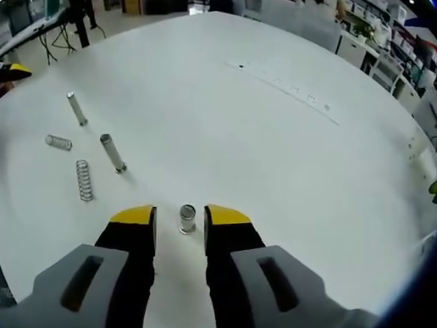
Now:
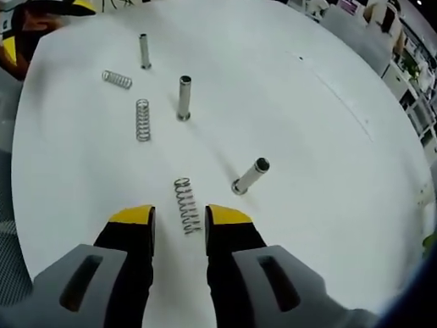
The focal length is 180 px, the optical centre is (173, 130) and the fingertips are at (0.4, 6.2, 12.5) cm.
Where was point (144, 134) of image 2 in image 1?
[87, 194]
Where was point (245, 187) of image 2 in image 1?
[191, 225]
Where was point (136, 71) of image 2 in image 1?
[75, 130]
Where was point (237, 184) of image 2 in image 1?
[182, 226]
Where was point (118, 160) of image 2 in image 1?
[71, 222]
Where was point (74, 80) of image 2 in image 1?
[25, 148]
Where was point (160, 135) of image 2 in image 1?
[103, 191]
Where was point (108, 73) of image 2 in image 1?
[51, 137]
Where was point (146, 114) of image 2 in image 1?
[86, 174]
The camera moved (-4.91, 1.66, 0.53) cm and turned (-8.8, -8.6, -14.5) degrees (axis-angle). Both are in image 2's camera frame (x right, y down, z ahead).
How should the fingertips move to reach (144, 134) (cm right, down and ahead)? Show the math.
Same point in image 1: (87, 194)
Lens distortion: too large to triangulate
Estimated depth: about 19.9 cm
Right of the camera = (x - centre x) * depth / focal length = (144 - 173) * 19.9 / 180 = -3.2 cm
Down from the camera = (y - centre y) * depth / focal length = (134 - 130) * 19.9 / 180 = 0.4 cm
Offset = (right, down, depth) - fingertips = (-3.2, 0.4, 19.9) - (0.4, 6.2, 12.5) = (-3.6, -5.8, 7.4) cm
If I closed now, would that point be between the fingertips? no
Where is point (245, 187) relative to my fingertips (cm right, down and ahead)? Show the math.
Same point in image 1: (191, 225)
Lens distortion: too large to triangulate
Estimated depth: about 14.9 cm
Right of the camera: about 6.5 cm
Down from the camera: about 5.3 cm
Offset = (right, down, depth) - fingertips = (6.5, 5.3, 14.9) - (0.4, 6.2, 12.5) = (6.1, -0.9, 2.4) cm
If I closed now, would that point be between the fingertips? no
